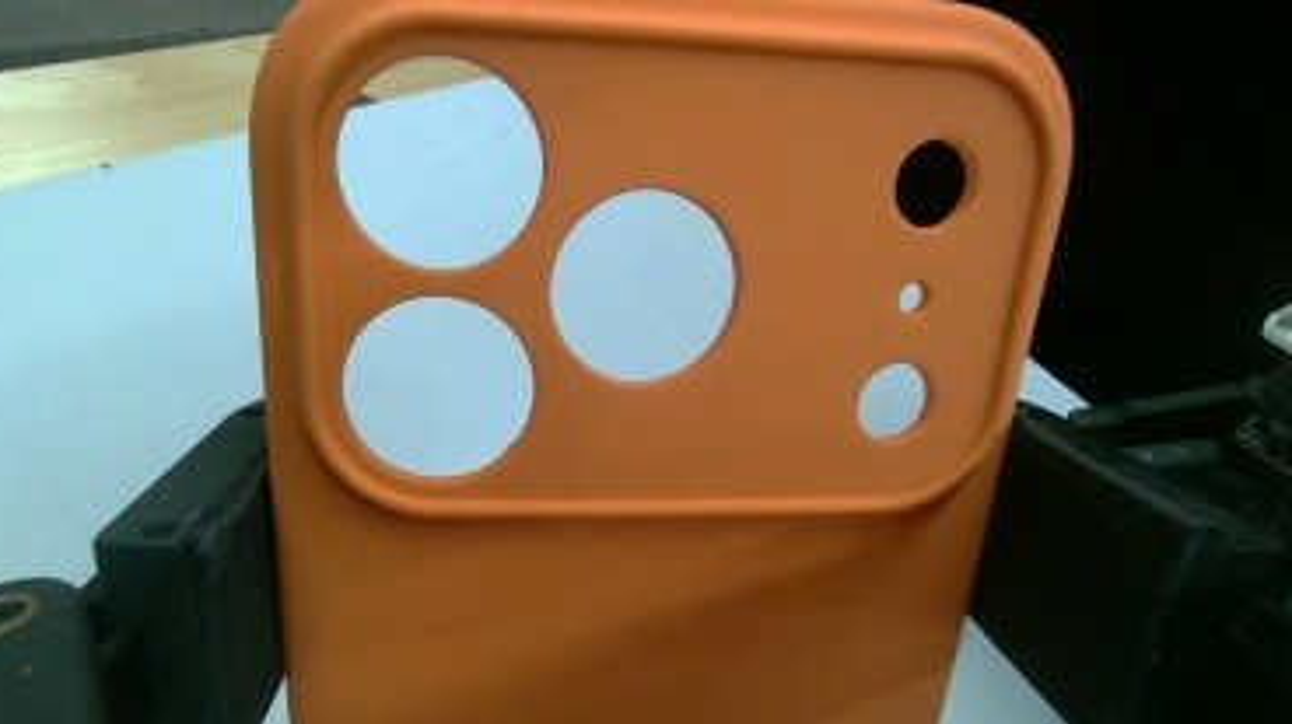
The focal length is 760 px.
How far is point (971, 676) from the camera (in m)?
0.320
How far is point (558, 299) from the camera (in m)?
0.378
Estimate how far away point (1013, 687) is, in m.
0.324
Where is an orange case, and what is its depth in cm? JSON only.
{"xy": [624, 627], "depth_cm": 8.3}
